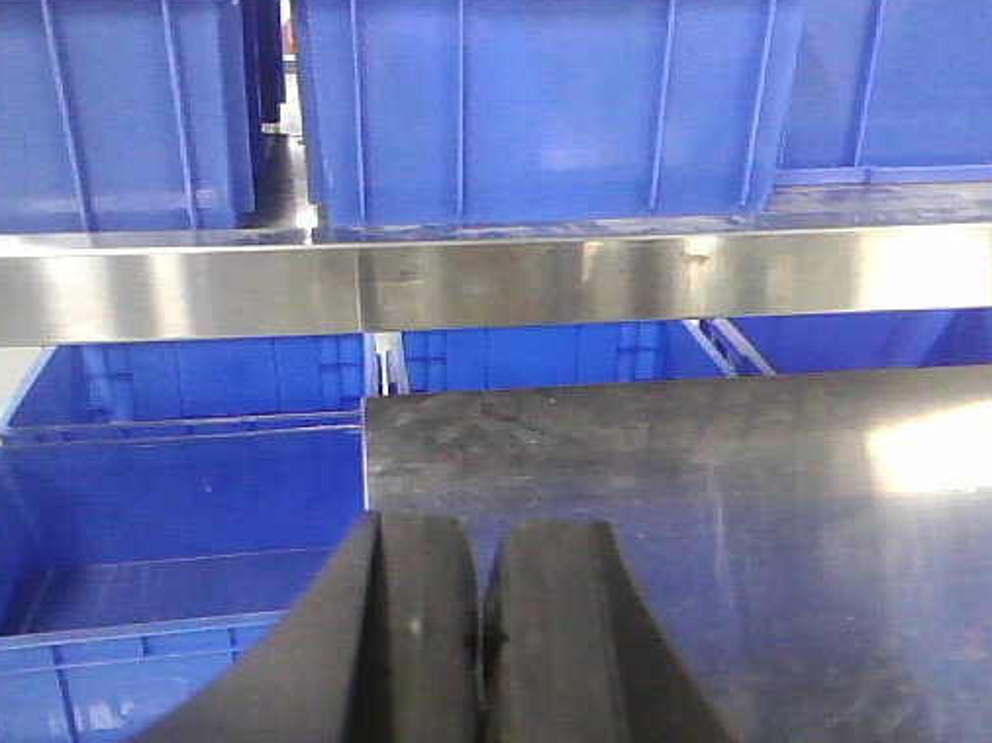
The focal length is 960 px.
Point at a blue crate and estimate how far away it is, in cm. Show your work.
Location: (481, 89)
Opposite edges: (300, 84), (789, 84)
Apparent size = 789 - 300 = 489 px
Physical size: about 31.9 cm
Depth = focal length * physical size / apparent size = 960 * 31.9 / 489 = 62.6 cm
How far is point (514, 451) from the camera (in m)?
0.56
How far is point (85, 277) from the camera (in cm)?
57.6
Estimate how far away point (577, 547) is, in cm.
10.6
